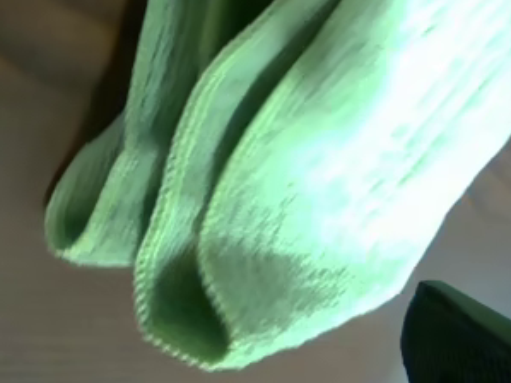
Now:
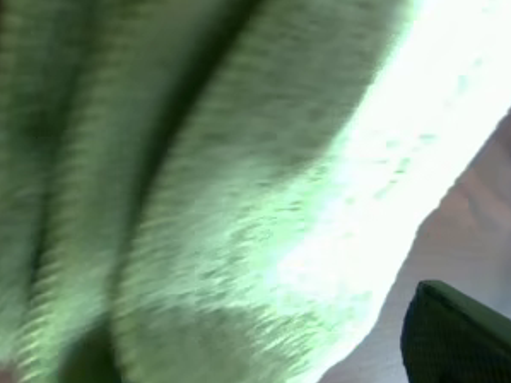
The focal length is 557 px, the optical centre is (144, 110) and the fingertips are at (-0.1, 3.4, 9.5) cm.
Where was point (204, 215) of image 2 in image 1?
[262, 183]
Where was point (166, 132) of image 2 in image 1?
[241, 126]
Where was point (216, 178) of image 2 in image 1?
[271, 159]
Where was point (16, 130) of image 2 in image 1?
[142, 118]
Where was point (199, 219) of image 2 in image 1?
[258, 185]
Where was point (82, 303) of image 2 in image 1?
[177, 233]
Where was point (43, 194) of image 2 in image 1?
[159, 161]
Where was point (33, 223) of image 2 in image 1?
[150, 178]
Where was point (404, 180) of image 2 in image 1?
[426, 171]
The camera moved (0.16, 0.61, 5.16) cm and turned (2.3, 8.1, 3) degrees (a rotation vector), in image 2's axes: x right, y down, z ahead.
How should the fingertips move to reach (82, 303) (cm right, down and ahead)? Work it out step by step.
Match in image 1: (177, 233)
Lens distortion: small
Corrected for the turn = (177, 233) rotated by (-2.3, -8.1, -3) degrees = (105, 257)
Parallax in y = 257 - 303 = -46 px
Pixels from centre = 257 - 110 = 147 px
Depth = (focal length · move down - pixels from centre · move ahead) / parallax = (557 · 0.61 - 147 · 5.16) / (-46) = (339.77 - 758.52) / (-46) = -418.75 / (-46) = 9.1 cm
Right of the camera = (x - centre x) · depth / focal length = (82 - 144) · 9.1 / 557 = -1.0 cm
Down from the camera = (y - centre y) · depth / focal length = (303 - 110) · 9.1 / 557 = 3.2 cm
From the fingertips = (right, down, depth) - fingertips = (-1.0, 3.2, 9.1) - (-0.1, 3.4, 9.5) = (-0.9, -0.2, -0.4) cm
Is that point where the fingertips would close? yes
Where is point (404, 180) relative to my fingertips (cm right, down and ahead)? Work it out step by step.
Match in image 1: (426, 171)
Lens distortion: small
Corrected for the turn = (426, 171) rotated by (-2.3, -8.1, -3) degrees = (337, 177)
Parallax in x = 337 - 404 = -67 px
Pixels from centre = 337 - 144 = 193 px
Depth = (focal length · move right - pixels from centre · move ahead) / parallax = (557 · 0.16 - 193 · 5.16) / (-67) = (89.12 - 995.88) / (-67) = -906.76 / (-67) = 13.5 cm
Right of the camera = (x - centre x) · depth / focal length = (404 - 144) · 13.5 / 557 = 6.3 cm
Down from the camera = (y - centre y) · depth / focal length = (180 - 110) · 13.5 / 557 = 1.7 cm
From the fingertips = (right, down, depth) - fingertips = (6.3, 1.7, 13.5) - (-0.1, 3.4, 9.5) = (6.4, -1.7, 4.0) cm
Is that point where the fingertips would close? no
